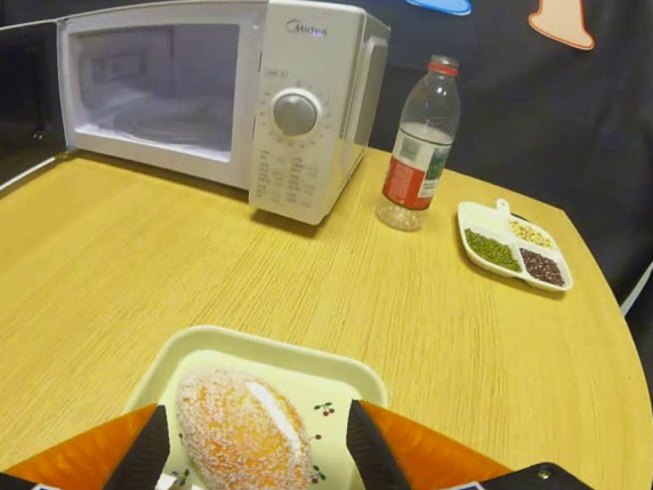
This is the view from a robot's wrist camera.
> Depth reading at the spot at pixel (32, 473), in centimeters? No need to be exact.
6 cm
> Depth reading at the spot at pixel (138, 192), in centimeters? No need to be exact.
37 cm
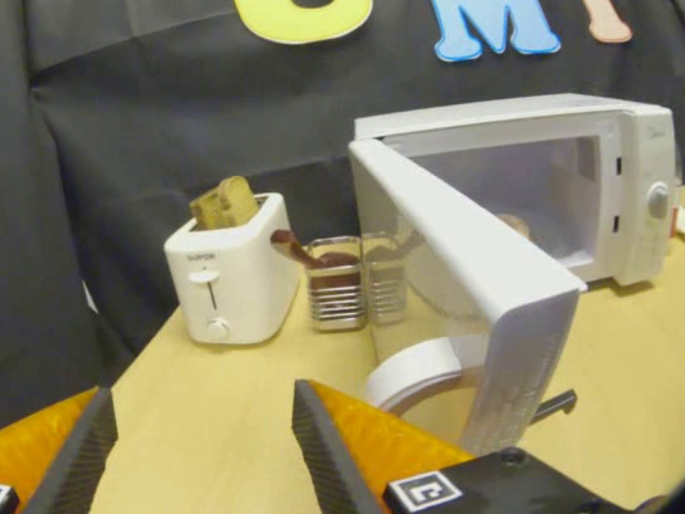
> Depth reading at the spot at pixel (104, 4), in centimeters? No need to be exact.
60 cm
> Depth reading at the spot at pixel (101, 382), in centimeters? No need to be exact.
77 cm
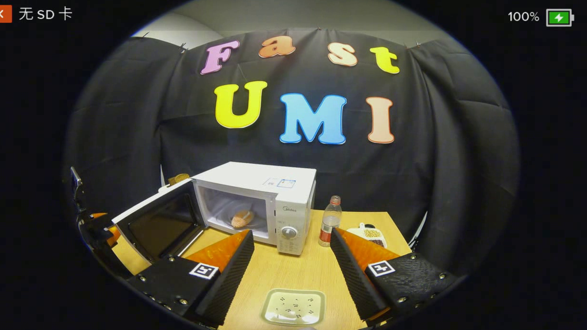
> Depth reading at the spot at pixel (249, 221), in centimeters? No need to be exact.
53 cm
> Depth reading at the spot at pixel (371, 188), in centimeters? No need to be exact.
76 cm
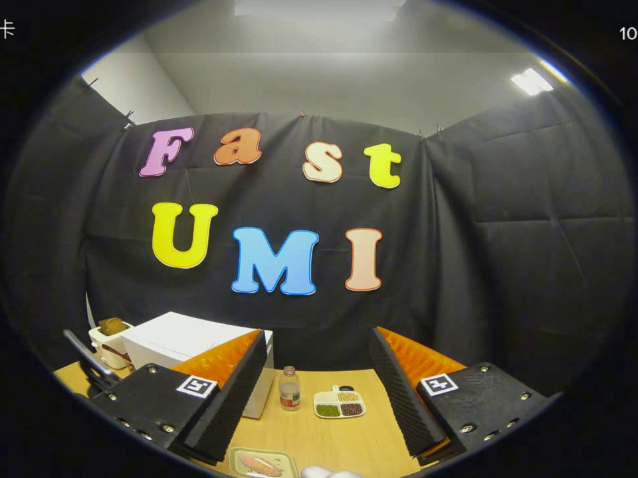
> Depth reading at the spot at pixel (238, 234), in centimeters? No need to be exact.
81 cm
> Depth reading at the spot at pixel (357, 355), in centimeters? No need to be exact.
81 cm
